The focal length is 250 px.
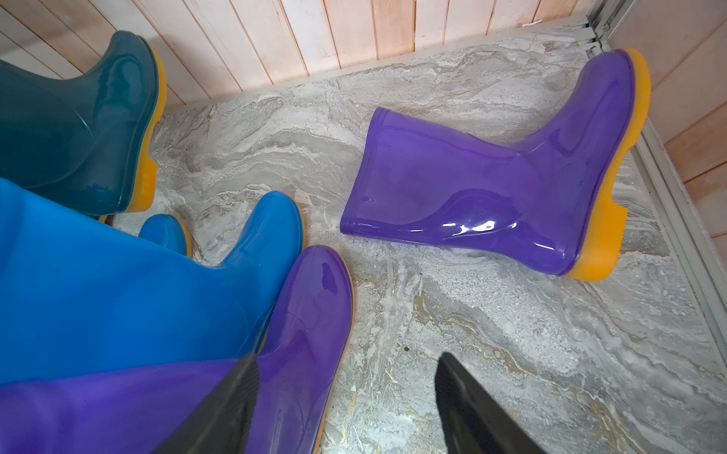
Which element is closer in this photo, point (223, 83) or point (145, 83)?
point (145, 83)

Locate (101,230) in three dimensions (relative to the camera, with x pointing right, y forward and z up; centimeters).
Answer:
(-16.3, 16.7, -0.4)

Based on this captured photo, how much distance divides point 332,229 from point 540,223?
0.240 m

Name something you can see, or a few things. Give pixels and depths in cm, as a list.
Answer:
- fallen purple boot (492, 188): 27.1 cm

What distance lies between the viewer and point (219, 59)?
46.4cm

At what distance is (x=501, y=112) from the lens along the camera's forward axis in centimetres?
35.7

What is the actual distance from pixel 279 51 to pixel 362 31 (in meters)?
0.150

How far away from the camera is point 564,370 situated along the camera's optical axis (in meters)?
0.255

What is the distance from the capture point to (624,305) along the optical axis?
26.1cm

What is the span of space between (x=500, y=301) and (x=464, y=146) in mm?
169

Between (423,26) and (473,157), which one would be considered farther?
(423,26)

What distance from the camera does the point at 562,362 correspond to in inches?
10.14

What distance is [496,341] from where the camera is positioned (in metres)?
0.275

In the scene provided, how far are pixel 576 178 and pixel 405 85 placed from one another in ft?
0.867

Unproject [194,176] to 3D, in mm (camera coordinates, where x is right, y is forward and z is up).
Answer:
(-272, 447, 77)

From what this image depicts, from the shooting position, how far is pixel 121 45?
1.131 ft

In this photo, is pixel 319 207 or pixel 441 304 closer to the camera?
pixel 441 304

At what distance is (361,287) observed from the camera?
0.325m
